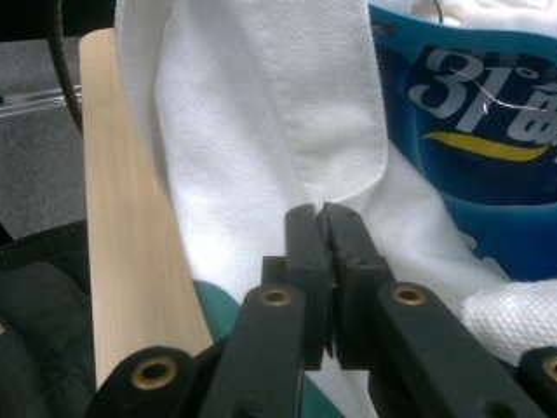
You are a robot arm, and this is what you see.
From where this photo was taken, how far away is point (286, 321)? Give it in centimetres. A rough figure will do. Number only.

6

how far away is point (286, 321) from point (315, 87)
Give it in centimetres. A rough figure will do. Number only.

9

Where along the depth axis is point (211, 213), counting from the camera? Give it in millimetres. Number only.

154

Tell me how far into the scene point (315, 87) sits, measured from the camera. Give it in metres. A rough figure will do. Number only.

0.13

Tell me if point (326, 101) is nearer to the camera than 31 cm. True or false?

True

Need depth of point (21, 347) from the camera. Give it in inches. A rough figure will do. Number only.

11

